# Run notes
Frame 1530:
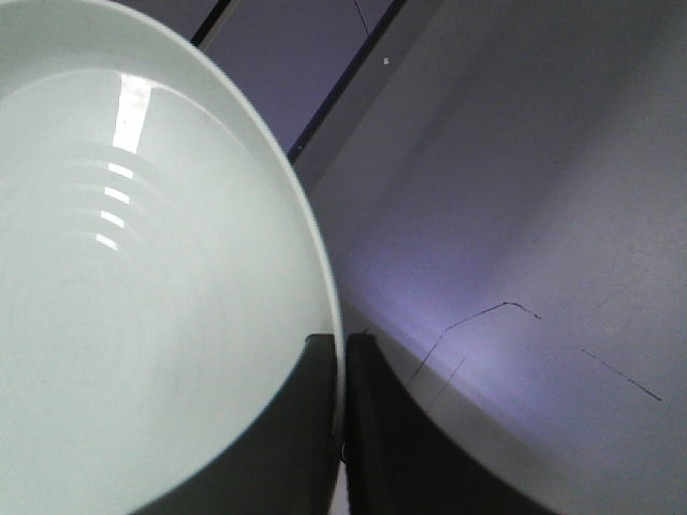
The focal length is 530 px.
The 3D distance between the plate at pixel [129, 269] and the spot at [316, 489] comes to 0.101 metres.
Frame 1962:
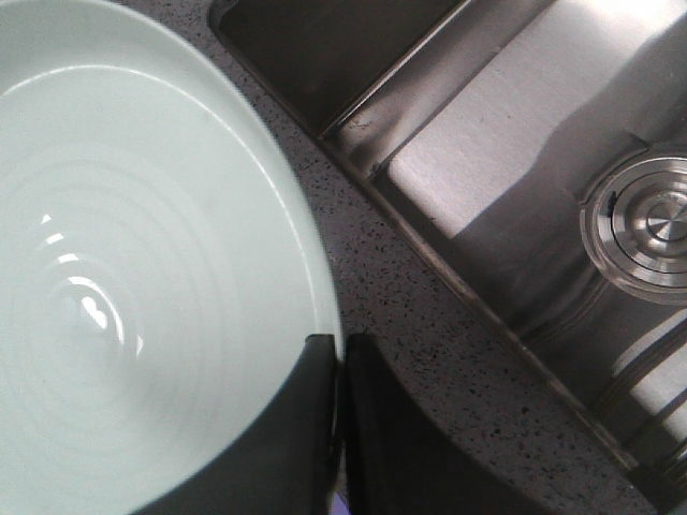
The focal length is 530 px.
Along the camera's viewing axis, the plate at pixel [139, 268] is 0.141 metres out.
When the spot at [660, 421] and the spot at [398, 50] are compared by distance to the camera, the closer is the spot at [660, 421].
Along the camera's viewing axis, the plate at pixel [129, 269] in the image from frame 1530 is 0.145 metres out.
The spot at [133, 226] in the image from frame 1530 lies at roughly 0.145 metres from the camera.
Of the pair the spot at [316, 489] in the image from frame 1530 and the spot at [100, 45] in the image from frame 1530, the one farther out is the spot at [100, 45] in the image from frame 1530.
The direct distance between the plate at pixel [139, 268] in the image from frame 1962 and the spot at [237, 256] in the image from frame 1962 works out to 0.029 metres.
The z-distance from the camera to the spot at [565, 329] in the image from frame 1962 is 0.452 metres.
